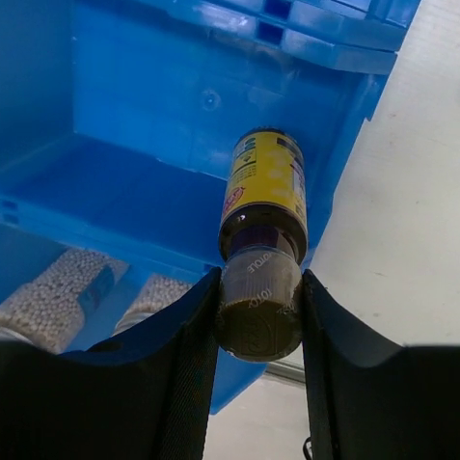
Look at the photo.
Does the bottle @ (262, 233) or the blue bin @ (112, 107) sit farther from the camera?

the blue bin

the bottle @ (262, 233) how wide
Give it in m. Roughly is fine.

0.04 meters

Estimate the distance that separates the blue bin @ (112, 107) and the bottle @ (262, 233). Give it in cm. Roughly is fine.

24 centimeters

